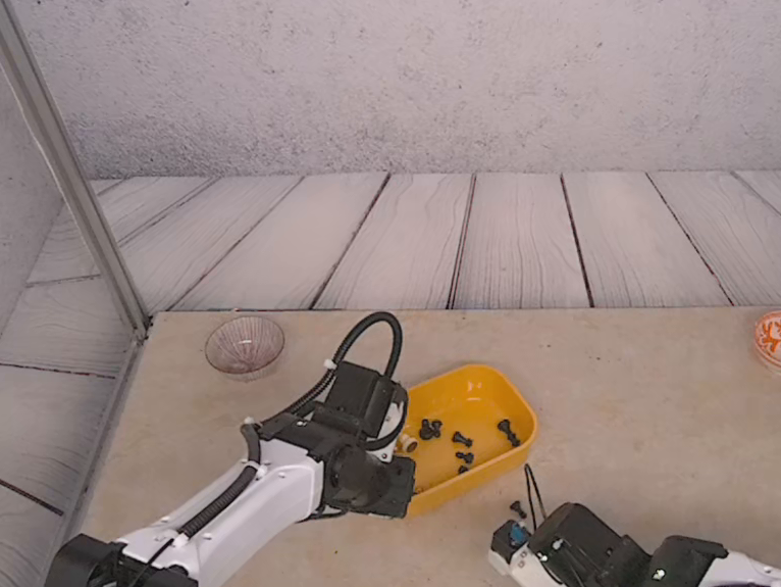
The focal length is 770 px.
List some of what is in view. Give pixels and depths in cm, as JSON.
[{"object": "purple patterned glass bowl", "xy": [244, 344], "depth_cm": 116.7}]
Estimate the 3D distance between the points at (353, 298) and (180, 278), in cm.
27.1
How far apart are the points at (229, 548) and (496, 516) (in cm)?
52.0
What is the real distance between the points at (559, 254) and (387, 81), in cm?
37.4
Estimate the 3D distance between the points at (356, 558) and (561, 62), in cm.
67.1
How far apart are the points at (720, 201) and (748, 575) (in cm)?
69.7
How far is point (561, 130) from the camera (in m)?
1.04
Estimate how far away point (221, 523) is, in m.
0.54
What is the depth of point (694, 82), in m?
0.98
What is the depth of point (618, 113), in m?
1.01
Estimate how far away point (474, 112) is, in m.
1.01
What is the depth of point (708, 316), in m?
1.24
